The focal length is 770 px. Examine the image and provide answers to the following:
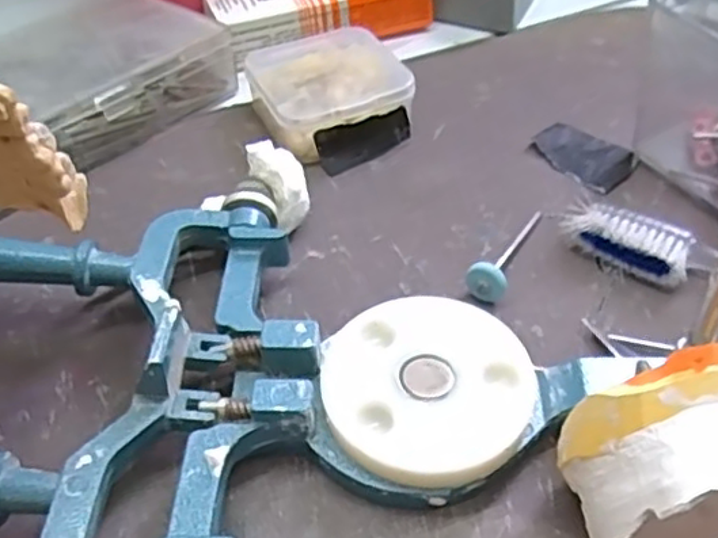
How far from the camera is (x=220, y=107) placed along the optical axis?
315 millimetres

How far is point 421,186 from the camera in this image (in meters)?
0.28

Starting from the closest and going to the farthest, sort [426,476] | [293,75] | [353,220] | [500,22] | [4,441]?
[426,476]
[4,441]
[353,220]
[293,75]
[500,22]

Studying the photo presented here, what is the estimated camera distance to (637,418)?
0.16 metres

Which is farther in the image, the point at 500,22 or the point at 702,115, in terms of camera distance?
the point at 500,22

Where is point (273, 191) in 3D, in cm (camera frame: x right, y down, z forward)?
(-2.8, -2.5, 25.0)

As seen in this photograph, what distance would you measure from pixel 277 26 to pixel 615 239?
0.18 metres

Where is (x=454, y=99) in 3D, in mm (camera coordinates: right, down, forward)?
(39, -70, 317)

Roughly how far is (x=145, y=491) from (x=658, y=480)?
0.12m

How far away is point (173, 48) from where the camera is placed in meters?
0.30

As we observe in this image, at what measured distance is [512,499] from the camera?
0.19 metres

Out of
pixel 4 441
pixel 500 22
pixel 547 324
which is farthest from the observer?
pixel 500 22

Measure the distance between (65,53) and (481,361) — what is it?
0.681 ft

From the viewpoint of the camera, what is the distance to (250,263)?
231 mm

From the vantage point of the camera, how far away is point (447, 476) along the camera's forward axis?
185mm

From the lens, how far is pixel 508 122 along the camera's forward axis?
306mm

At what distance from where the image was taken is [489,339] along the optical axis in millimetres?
208

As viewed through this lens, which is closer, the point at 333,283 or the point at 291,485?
the point at 291,485

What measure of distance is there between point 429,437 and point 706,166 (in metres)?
0.15

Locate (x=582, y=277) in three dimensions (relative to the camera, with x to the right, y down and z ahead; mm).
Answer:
(72, 3, 246)

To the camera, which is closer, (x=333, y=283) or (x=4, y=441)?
(x=4, y=441)

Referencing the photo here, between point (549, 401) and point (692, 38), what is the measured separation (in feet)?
0.40

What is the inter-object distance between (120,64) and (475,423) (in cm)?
19.3
